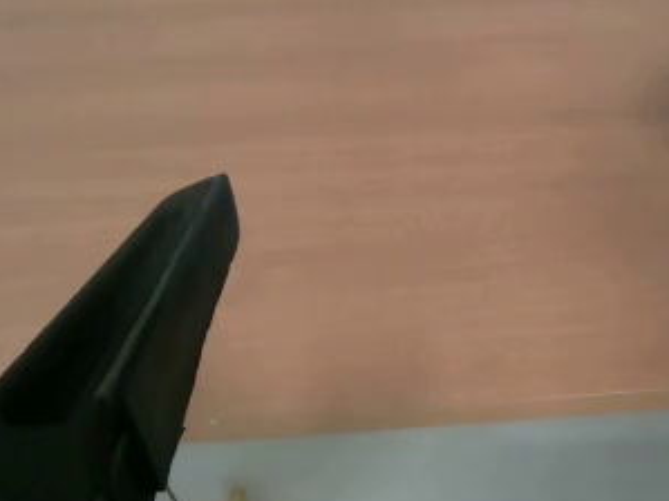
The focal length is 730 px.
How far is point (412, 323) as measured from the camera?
34.5cm

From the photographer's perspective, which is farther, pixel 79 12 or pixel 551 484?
pixel 79 12

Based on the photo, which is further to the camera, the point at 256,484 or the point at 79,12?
the point at 79,12

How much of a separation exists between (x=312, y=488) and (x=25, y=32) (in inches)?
16.28

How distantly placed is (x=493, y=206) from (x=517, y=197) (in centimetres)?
1.6

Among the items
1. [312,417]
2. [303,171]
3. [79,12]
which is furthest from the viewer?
[79,12]

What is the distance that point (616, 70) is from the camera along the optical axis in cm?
48.3

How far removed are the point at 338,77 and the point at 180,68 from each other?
113 millimetres

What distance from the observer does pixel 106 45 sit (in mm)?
563

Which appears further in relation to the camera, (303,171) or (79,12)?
(79,12)

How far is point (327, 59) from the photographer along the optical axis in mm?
522

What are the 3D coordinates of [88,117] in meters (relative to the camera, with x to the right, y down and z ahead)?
(-0.155, -0.086, 0.496)

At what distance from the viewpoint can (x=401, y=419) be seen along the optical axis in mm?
312

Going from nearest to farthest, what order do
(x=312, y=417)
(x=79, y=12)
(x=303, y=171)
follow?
(x=312, y=417) → (x=303, y=171) → (x=79, y=12)

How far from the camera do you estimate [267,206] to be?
1.359 feet

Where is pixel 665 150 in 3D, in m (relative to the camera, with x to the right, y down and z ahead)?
(0.201, -0.061, 0.416)

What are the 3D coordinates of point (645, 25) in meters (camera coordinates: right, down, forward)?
(0.239, -0.174, 0.524)

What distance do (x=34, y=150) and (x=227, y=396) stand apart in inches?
9.14

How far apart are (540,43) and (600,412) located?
30.7 cm

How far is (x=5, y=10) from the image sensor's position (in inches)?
24.35

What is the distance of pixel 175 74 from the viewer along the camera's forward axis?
52.3 cm

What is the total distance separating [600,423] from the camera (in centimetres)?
34.4

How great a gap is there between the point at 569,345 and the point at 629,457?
9.4cm
